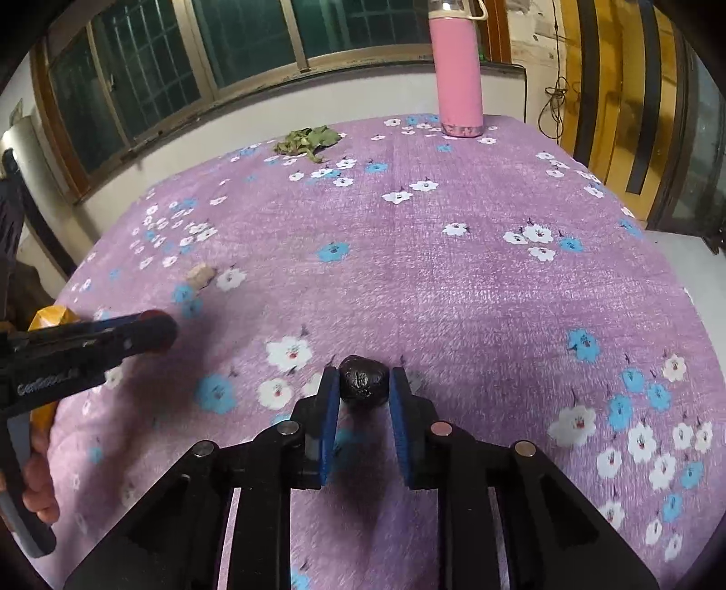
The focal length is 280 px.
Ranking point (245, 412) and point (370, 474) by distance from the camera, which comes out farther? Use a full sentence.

Comparing how far point (245, 412) and point (370, 474) are from the camera, the farther is point (245, 412).

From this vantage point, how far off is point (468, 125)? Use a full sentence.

The distance from the camera to point (468, 125) is 312 mm.

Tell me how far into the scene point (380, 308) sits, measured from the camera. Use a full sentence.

The image puts point (380, 308) at a depth of 161 mm.

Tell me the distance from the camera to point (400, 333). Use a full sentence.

In camera coordinates, point (400, 333) has a depth of 148 mm.

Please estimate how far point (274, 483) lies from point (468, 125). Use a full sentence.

In the real scene, point (274, 483) and point (468, 125) are separated by 426 mm, point to point.

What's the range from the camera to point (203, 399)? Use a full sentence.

Along the camera's viewing axis, point (203, 399) is 139 mm out.

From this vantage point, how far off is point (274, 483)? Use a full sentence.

Point (274, 483) sits 56 mm from the camera.

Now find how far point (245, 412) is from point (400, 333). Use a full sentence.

The distance of point (400, 333) from point (245, 412) is about 94 mm.

